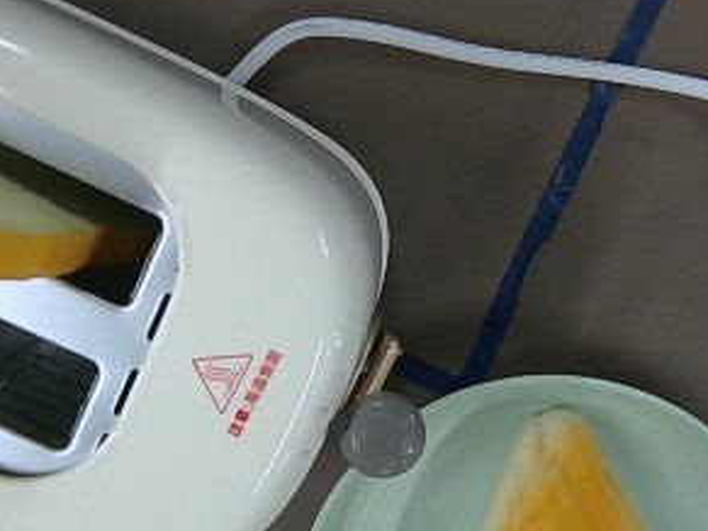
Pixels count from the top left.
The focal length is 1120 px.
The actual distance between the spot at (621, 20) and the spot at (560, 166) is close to 6.1 centimetres.
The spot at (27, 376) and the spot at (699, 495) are 26.4 centimetres apart.
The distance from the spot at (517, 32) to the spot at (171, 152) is 19.5 centimetres.
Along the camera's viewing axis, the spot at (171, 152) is 28.7 centimetres out.
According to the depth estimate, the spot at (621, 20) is 43.4 centimetres from the camera.
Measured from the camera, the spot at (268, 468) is 29.7 centimetres away.
